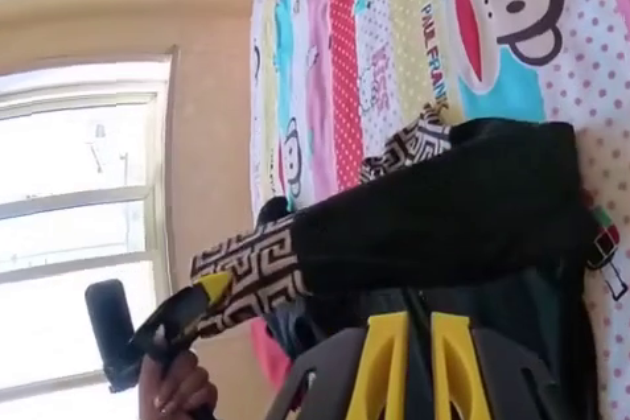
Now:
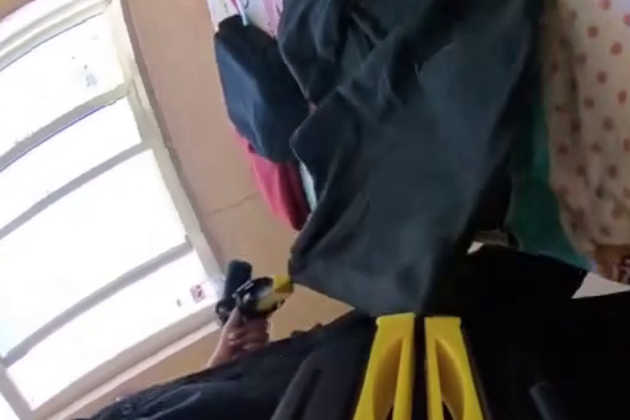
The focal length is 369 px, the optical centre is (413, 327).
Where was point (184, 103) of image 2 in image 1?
[196, 232]
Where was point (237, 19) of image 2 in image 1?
[281, 202]
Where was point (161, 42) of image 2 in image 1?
[191, 164]
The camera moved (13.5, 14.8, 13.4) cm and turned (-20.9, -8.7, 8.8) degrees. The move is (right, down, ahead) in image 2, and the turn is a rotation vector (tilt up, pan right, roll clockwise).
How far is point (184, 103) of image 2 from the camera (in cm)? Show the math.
Match in image 1: (196, 232)
Lens distortion: too large to triangulate
Depth by eye ≈ 120.7 cm
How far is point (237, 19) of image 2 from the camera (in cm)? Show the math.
Match in image 1: (281, 202)
Lens distortion: too large to triangulate
Depth by eye ≈ 62.4 cm
